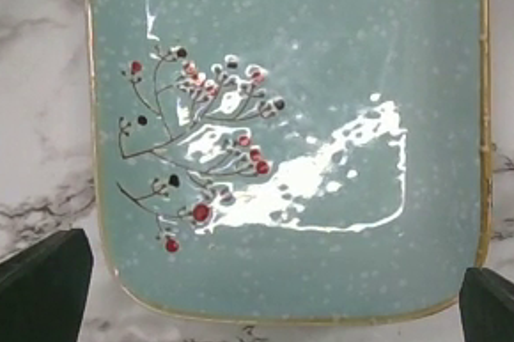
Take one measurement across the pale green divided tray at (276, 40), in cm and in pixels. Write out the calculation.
Physical span: about 13.4 cm
Endpoints: (90, 46), (483, 35)
Span in the image = sqrt((483 - 90)^2 + (46 - 35)^2) = 393 px
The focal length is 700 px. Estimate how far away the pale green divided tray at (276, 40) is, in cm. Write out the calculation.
Depth = focal length * physical span / span in the image = 700 * 13.4 / 393 = 23.9 cm
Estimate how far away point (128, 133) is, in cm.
25.0
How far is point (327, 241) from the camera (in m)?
0.247
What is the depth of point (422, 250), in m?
0.234
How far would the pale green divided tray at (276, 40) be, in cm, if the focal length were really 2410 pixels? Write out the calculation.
Depth = focal length * physical span / span in the image = 2410 * 13.4 / 393 = 82.2 cm
